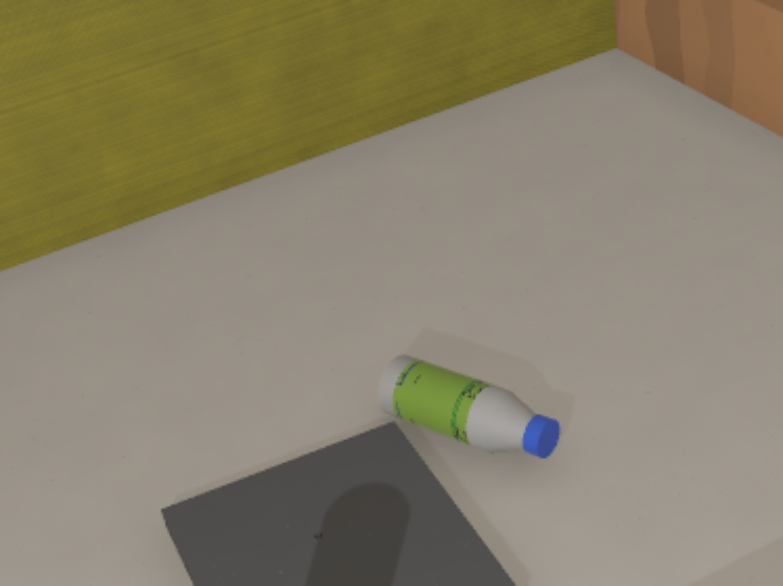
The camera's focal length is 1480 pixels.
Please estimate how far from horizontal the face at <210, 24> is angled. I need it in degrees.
90 deg
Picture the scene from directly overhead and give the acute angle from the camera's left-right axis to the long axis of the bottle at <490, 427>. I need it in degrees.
38 deg
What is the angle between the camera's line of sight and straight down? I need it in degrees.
57 deg
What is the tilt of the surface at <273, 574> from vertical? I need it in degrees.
90 deg
